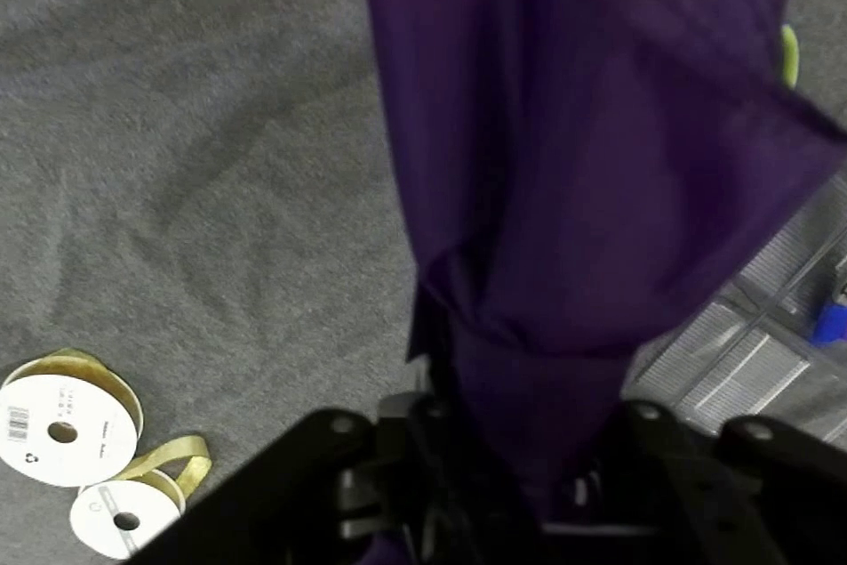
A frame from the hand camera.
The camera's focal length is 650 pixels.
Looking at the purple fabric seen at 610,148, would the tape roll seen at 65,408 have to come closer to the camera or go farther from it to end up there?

closer

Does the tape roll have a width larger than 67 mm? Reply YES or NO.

YES

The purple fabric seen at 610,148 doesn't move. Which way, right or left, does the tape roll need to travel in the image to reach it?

right

